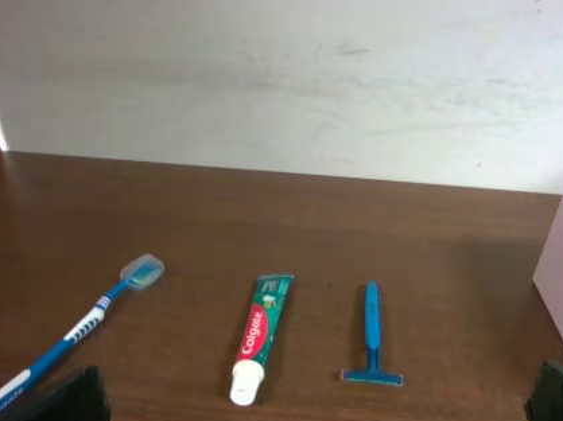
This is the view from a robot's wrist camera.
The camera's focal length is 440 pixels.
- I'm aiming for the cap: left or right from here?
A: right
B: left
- B
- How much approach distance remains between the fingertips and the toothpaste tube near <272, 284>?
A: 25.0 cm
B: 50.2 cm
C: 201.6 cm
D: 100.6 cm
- A
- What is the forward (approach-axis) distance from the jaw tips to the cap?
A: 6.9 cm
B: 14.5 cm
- B
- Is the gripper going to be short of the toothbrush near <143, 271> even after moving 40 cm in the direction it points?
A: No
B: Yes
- A
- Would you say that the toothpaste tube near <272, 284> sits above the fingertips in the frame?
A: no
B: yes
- B
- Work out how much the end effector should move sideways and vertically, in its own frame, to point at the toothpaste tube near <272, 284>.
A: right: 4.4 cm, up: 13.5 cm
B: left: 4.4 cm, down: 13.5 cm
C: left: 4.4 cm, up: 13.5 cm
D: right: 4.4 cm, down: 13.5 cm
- B
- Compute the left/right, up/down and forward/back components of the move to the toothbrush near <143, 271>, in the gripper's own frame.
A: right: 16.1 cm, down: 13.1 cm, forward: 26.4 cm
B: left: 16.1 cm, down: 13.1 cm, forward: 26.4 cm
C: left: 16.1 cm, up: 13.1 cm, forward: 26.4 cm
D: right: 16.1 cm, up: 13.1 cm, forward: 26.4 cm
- B
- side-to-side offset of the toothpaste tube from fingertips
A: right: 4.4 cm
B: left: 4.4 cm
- B
